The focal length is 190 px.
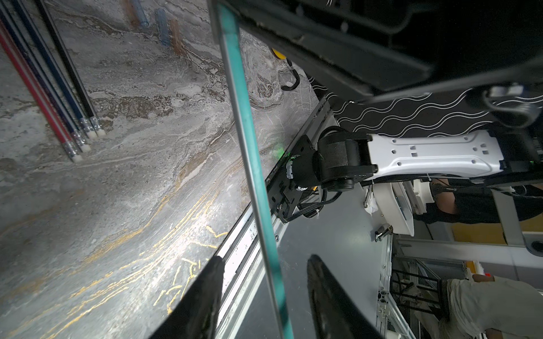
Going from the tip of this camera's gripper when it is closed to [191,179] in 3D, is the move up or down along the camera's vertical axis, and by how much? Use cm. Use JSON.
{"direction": "up", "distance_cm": 2.7}

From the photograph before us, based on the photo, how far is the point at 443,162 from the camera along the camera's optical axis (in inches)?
11.13

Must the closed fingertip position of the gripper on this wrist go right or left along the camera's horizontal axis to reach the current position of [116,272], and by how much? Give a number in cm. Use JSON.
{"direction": "left", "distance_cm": 14.6}

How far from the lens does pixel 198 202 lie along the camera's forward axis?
0.253 m

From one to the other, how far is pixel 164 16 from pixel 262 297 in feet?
1.353

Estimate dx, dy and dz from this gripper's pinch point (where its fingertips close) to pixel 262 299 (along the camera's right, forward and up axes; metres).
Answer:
(-0.008, 0.189, -0.145)

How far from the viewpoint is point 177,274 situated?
21.9 centimetres

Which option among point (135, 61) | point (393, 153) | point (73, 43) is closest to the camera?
point (73, 43)

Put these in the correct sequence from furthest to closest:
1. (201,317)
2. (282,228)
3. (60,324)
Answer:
(282,228)
(60,324)
(201,317)

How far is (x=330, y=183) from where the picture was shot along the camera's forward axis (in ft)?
1.042

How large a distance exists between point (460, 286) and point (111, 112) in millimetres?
2760

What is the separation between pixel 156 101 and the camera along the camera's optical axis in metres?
0.241

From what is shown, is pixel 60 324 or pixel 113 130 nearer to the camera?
pixel 60 324

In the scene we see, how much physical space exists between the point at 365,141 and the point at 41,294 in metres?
0.385

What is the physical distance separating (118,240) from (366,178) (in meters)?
0.329

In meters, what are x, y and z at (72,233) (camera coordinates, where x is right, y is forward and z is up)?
(-0.174, 0.170, -0.061)

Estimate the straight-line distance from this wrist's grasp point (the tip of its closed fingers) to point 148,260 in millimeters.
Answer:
174

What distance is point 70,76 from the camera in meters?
0.190

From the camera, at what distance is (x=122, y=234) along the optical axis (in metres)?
0.193

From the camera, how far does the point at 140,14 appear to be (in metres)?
0.250

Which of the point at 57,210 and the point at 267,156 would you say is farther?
the point at 267,156

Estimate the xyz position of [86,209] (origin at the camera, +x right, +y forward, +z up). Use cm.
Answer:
(-17.0, 17.9, -4.4)

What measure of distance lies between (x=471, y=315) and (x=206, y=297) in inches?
103.20

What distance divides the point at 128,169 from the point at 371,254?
656 mm

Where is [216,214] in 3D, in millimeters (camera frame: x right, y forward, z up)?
(-71, 267, -71)

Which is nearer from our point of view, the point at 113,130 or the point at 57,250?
the point at 57,250

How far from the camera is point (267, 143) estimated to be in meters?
0.367
